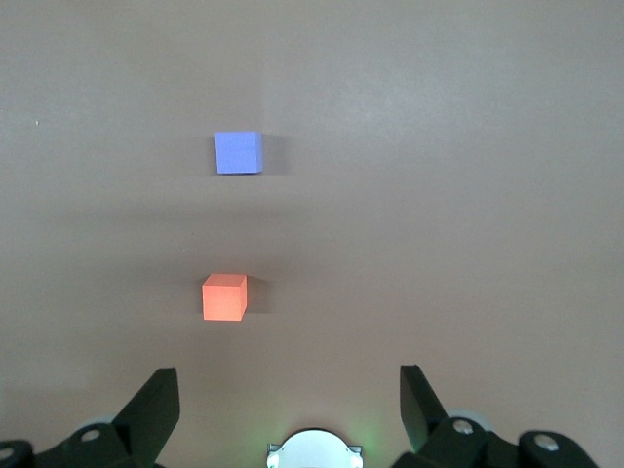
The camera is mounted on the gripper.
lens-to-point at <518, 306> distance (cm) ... 66.3
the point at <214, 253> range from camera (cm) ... 65.5
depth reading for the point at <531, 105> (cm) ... 58.7
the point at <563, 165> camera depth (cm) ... 60.7
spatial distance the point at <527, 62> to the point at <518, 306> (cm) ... 40.3
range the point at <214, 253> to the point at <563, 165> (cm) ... 59.7
